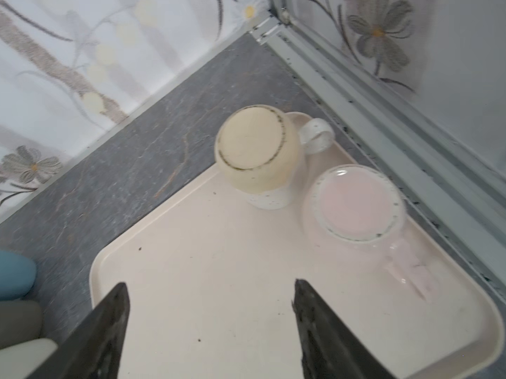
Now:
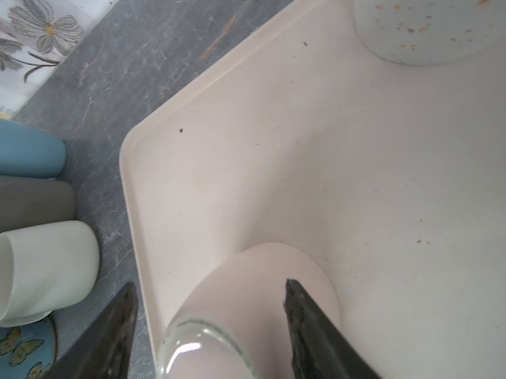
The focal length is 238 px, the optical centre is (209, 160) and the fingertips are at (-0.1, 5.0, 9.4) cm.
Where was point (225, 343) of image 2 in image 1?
out of view
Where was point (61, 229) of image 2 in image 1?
[30, 349]
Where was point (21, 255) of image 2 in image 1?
out of view
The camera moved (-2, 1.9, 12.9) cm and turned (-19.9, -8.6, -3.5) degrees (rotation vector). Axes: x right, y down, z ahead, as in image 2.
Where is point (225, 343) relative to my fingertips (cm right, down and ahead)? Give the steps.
Same point in image 1: out of view, so can't triangulate
Depth by eye ≈ 9.0 cm
Right of the camera ≈ 0.6 cm
Down from the camera ≈ 6.5 cm
Offset = (right, down, depth) - fingertips = (0.6, 6.5, 9.0) - (-0.1, 5.0, 9.4) = (0.7, 1.5, -0.4) cm
Would closing now pinch that exact spot? maybe
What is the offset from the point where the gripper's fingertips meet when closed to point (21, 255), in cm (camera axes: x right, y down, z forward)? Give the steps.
Same point in image 1: out of view, so can't triangulate
Depth by eye ≈ 23.3 cm
Right of the camera ≈ -18.6 cm
Down from the camera ≈ 8.8 cm
Offset = (right, down, depth) - fingertips = (-18.6, 8.8, 23.3) - (-0.1, 5.0, 9.4) = (-18.5, 3.8, 13.9) cm
Would closing now pinch that exact spot? no
